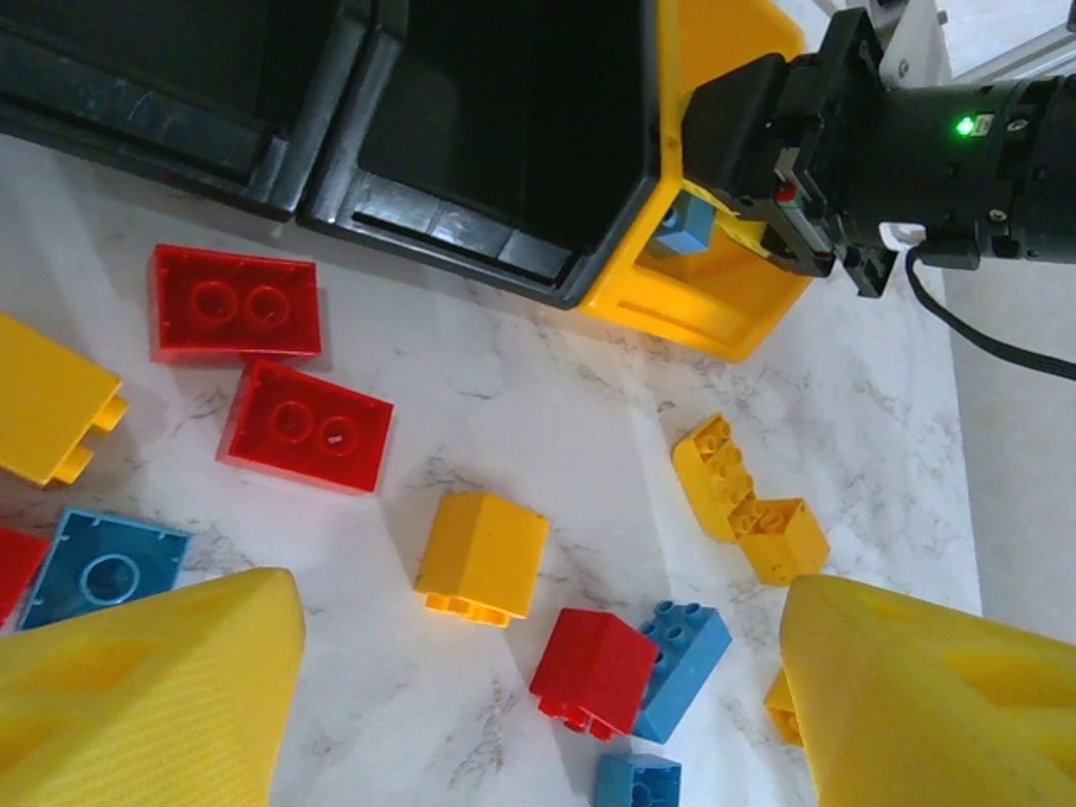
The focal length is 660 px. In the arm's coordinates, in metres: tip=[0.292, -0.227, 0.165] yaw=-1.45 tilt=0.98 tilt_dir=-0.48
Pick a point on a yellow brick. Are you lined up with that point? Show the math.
Yellow brick: pixel (485, 557)
Spot straight below the gripper: (236, 575)
Offset right in the picture ≈ 0.075 m
Offset up in the picture ≈ 0.008 m
Picture right, in the arm's axes = (cos(yaw), sin(yaw)) = (cos(-1.45), sin(-1.45)) = (0.121, -0.993)
Picture up, in the arm's axes = (-sin(yaw), cos(yaw)) = (0.993, 0.121)
Move = offset right * picture right + offset up * picture up = 0.075 * (0.121, -0.993) + 0.008 * (0.993, 0.121) = (0.017, -0.074) m
New position = tip + move = (0.292, -0.227) + (0.017, -0.074) = (0.309, -0.301) m
Length of the move = sqrt(0.017^2 + (-0.074)^2) = 0.076 m
Lined up (within 0.02 m)? 0.076 >= 0.02, so no
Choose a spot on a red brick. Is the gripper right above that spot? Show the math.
Red brick: pixel (592, 671)
Spot straight below the gripper: (236, 575)
Offset right in the picture ≈ 0.127 m
Offset up in the picture ≈ -0.036 m
Picture right, in the arm's axes = (cos(yaw), sin(yaw)) = (cos(-1.45), sin(-1.45)) = (0.121, -0.993)
Picture up, in the arm's axes = (-sin(yaw), cos(yaw)) = (0.993, 0.121)
Move = offset right * picture right + offset up * picture up = 0.127 * (0.121, -0.993) + (-0.036) * (0.993, 0.121) = (-0.020, -0.130) m
New position = tip + move = (0.292, -0.227) + (-0.020, -0.130) = (0.272, -0.357) m
Length of the move = sqrt((-0.020)^2 + (-0.130)^2) = 0.132 m
Lined up (within 0.02 m)? 0.132 >= 0.02, so no
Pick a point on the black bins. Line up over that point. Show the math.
Black bins: pixel (506, 118)
Spot straight below the gripper: (236, 575)
Offset right in the picture ≈ 0.095 m
Offset up in the picture ≈ 0.209 m
Picture right, in the arm's axes = (cos(yaw), sin(yaw)) = (cos(-1.45), sin(-1.45)) = (0.121, -0.993)
Picture up, in the arm's axes = (-sin(yaw), cos(yaw)) = (0.993, 0.121)
Move = offset right * picture right + offset up * picture up = 0.095 * (0.121, -0.993) + 0.209 * (0.993, 0.121) = (0.219, -0.069) m
New position = tip + move = (0.292, -0.227) + (0.219, -0.069) = (0.511, -0.296) m
Length of the move = sqrt(0.219^2 + (-0.069)^2) = 0.230 m
Lined up before moving (within 0.02 m)? 0.230 >= 0.02, so no
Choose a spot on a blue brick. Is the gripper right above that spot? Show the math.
Blue brick: pixel (685, 646)
Spot straight below the gripper: (236, 575)
Offset right in the picture ≈ 0.185 m
Offset up in the picture ≈ -0.029 m
Picture right, in the arm's axes = (cos(yaw), sin(yaw)) = (cos(-1.45), sin(-1.45)) = (0.121, -0.993)
Picture up, in the arm's axes = (-sin(yaw), cos(yaw)) = (0.993, 0.121)
Move = offset right * picture right + offset up * picture up = 0.185 * (0.121, -0.993) + (-0.029) * (0.993, 0.121) = (-0.006, -0.187) m
New position = tip + move = (0.292, -0.227) + (-0.006, -0.187) = (0.286, -0.414) m
Length of the move = sqrt((-0.006)^2 + (-0.187)^2) = 0.187 m
Lined up (within 0.02 m)? 0.187 >= 0.02, so no
